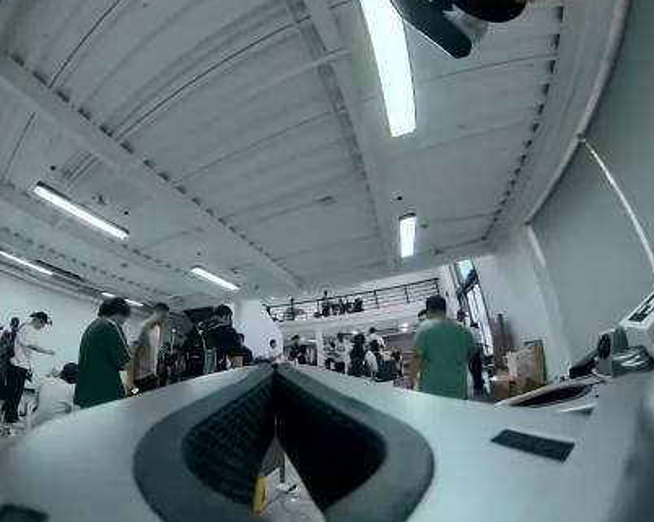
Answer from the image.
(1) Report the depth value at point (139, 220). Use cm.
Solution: ~257.3 centimetres
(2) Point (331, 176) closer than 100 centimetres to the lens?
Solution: no
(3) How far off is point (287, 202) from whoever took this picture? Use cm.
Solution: ~275.5 centimetres
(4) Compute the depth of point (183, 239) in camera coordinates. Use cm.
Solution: ~316.8 centimetres
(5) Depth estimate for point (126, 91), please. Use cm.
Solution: ~115.6 centimetres
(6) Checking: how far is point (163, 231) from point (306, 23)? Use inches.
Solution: ~119.1 inches
